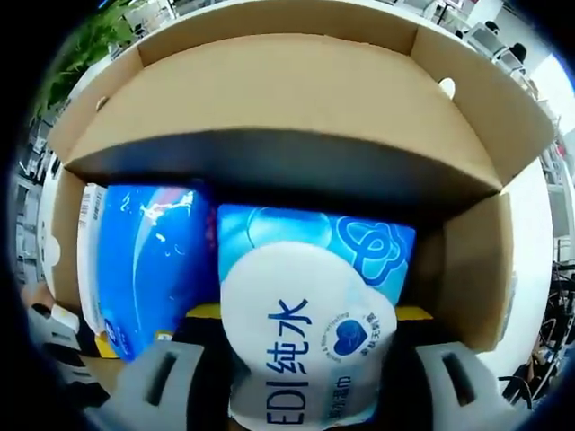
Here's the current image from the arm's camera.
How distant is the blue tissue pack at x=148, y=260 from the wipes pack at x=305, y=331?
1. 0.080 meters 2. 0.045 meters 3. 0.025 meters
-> 1.
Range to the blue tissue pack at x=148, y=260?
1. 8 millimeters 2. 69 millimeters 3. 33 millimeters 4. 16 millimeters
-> 2.
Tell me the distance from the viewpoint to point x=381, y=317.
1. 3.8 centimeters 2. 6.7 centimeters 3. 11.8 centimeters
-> 2.
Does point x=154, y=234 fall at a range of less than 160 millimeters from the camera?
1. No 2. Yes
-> 2.
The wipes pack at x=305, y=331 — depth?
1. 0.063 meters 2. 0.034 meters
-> 1.
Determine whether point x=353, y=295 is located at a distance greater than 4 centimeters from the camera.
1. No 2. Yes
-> 2.
